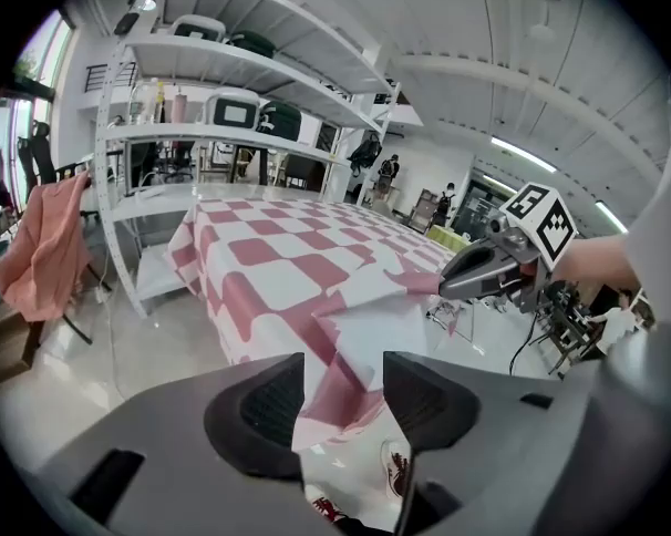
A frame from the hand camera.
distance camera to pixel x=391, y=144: 420cm
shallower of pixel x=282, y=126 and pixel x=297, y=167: pixel x=282, y=126
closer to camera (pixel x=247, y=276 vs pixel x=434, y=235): pixel x=247, y=276
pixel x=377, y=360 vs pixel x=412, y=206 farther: pixel x=412, y=206
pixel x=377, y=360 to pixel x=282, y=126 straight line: 130cm
